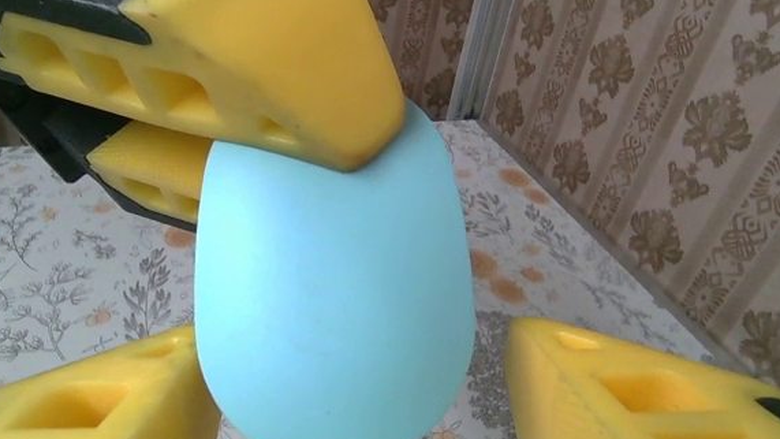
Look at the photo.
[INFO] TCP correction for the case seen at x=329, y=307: 0.5 centimeters left / 2.2 centimeters up.
